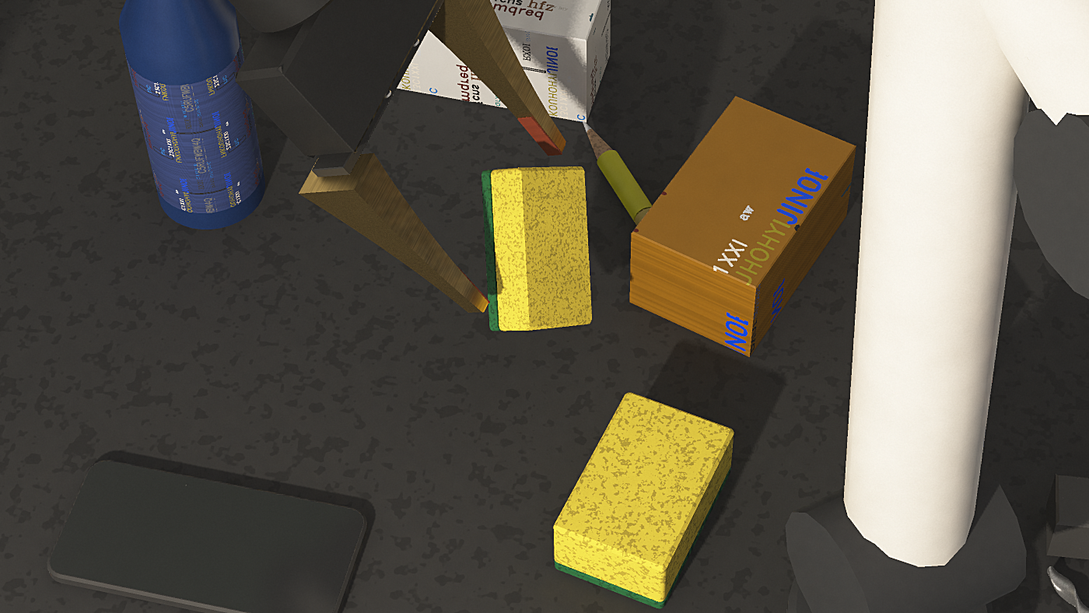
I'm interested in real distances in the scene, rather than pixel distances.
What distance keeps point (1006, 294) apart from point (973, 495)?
0.292 m

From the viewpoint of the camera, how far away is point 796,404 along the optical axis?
1232mm

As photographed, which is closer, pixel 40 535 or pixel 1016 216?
pixel 40 535

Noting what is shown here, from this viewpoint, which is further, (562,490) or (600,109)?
(600,109)

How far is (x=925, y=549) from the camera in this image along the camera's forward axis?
3.325ft

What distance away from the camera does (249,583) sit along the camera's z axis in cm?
115.5

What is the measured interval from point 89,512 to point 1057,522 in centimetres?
51.3

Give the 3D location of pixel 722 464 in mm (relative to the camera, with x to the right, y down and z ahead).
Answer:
(95, 84, 1171)

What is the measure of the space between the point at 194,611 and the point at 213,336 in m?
0.183

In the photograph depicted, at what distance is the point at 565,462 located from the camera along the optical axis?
1.210 meters

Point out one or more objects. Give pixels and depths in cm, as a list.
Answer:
- box [740, 225]: 123.1 cm
- marker [619, 177]: 132.1 cm

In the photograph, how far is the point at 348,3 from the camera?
106.2 cm

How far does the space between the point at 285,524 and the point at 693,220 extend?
282 millimetres

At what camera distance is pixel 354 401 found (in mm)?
1238

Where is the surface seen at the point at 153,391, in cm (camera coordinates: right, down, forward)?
(-22.1, 4.8, 124.4)

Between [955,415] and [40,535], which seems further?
[40,535]

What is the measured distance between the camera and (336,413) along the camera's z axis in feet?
4.045

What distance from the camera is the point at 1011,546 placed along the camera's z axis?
103.9 cm
